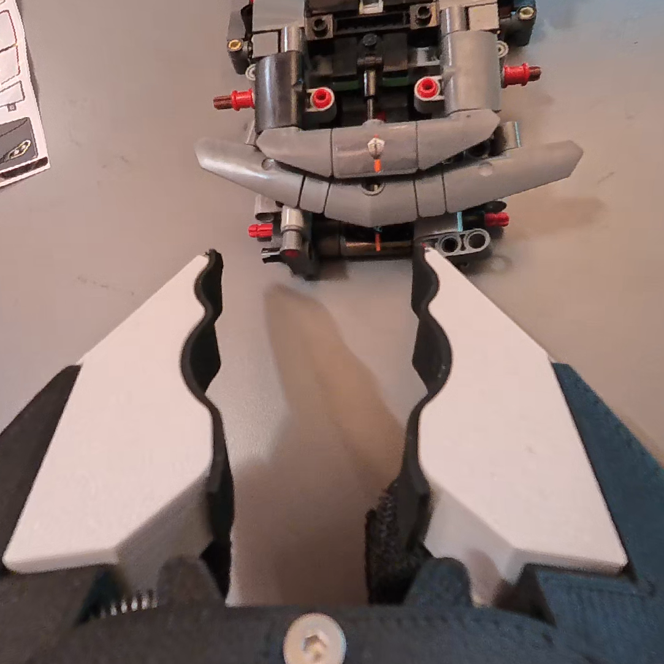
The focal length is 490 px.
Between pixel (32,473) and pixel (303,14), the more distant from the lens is pixel (303,14).
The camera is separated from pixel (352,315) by 16.6cm.
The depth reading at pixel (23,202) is 19.8cm.
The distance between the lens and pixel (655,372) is 14.9cm.
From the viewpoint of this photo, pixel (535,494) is 7.0cm away.
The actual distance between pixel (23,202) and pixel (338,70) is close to 14.1cm.
